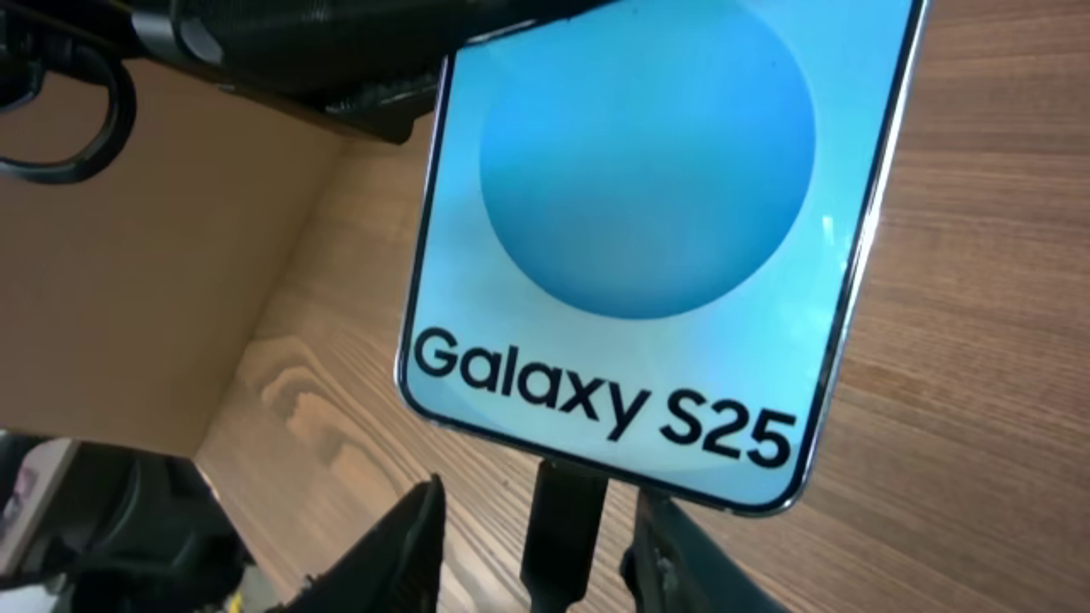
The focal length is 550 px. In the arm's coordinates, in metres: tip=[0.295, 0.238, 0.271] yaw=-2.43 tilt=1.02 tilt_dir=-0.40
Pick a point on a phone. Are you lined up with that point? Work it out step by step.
Phone: pixel (668, 128)
Going straight down, the gripper lands at: (548, 509)
Offset right in the picture ~ 0.037 m
Offset up in the picture ~ 0.051 m
Picture right, in the arm's axes = (cos(yaw), sin(yaw)) = (cos(-2.43), sin(-2.43)) = (-0.757, -0.653)
Picture up, in the arm's axes = (-sin(yaw), cos(yaw)) = (0.653, -0.757)
Move = offset right * picture right + offset up * picture up = 0.037 * (-0.757, -0.653) + 0.051 * (0.653, -0.757) = (0.005, -0.063) m
Goal = tip + move = (0.295, 0.238) + (0.005, -0.063) = (0.300, 0.175) m
Length of the move = sqrt(0.005**2 + (-0.063)**2) = 0.063 m
Lined up (within 0.02 m)? 0.063 >= 0.02, so no
